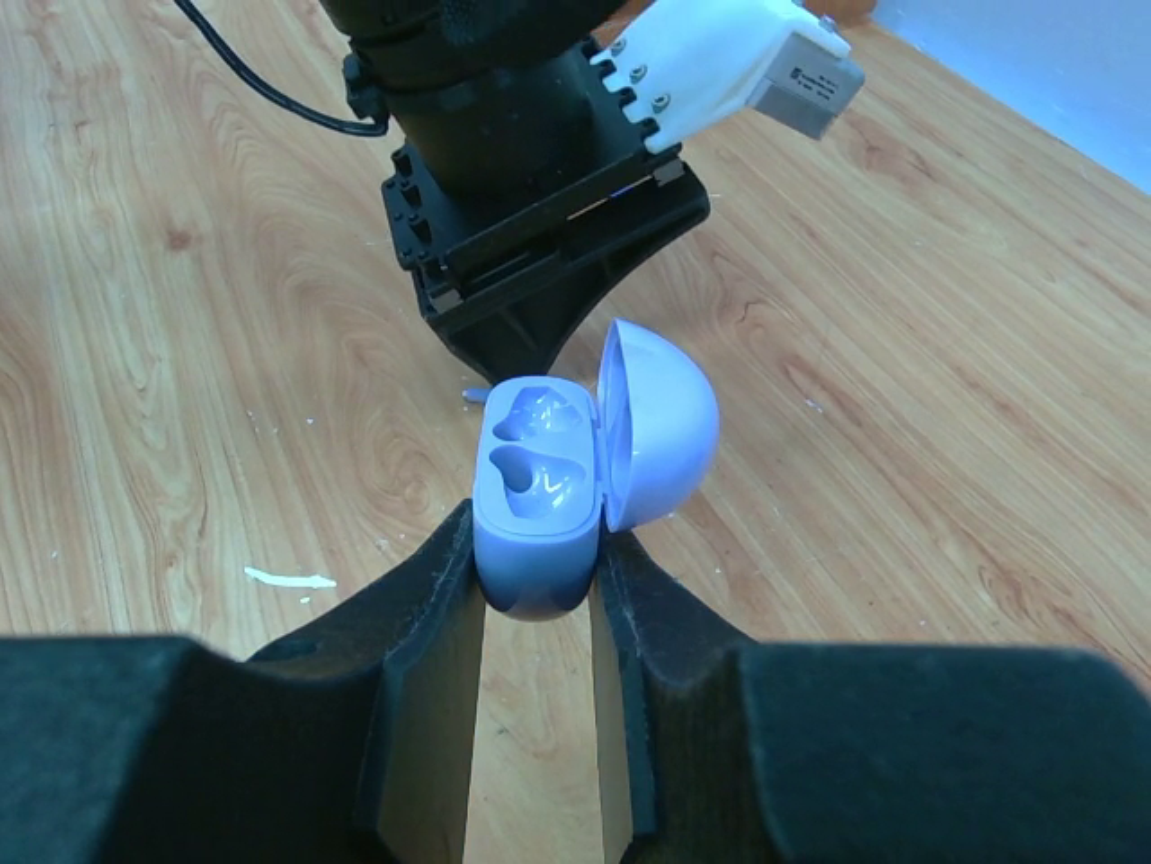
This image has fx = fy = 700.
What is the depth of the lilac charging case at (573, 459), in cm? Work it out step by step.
Physical size ~ 4.7 cm
Endpoints: (475, 555), (684, 352)
Size in pixels = sqrt((684 - 475)**2 + (555 - 352)**2) = 291 px
Depth = focal length * physical size / size in pixels = 700 * 4.7 / 291 = 11.3 cm
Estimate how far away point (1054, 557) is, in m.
0.30
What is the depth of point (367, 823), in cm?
6.4
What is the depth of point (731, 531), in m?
0.29
